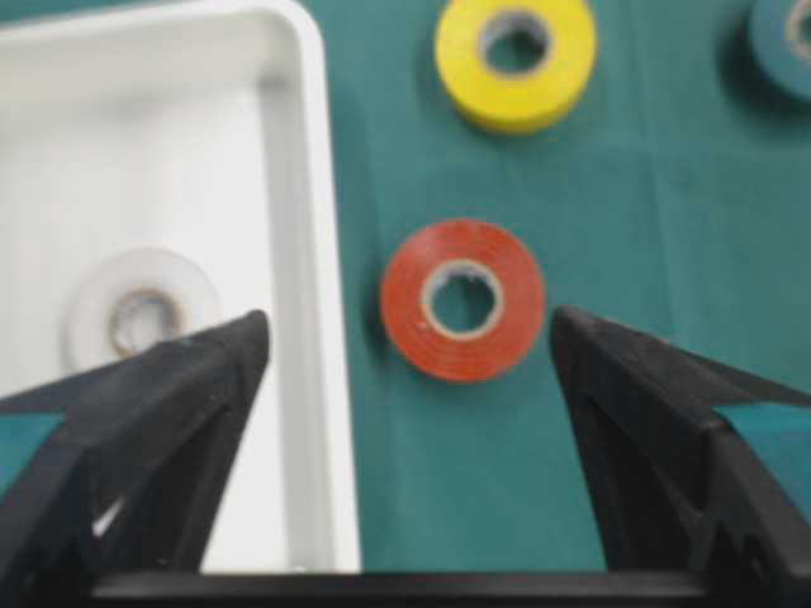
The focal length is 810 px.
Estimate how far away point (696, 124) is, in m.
0.385
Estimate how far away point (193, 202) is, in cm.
40.9
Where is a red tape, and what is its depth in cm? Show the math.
Position in the image: (469, 247)
Edge pixels: (389, 263), (536, 336)
Apparent size = √((536 - 389)² + (336 - 263)²) = 164 px
True size ≈ 7.4 cm
Distance from the camera = focal length × true size / apparent size = 810 × 7.4 / 164 = 36.5 cm
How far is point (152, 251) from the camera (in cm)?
38.1
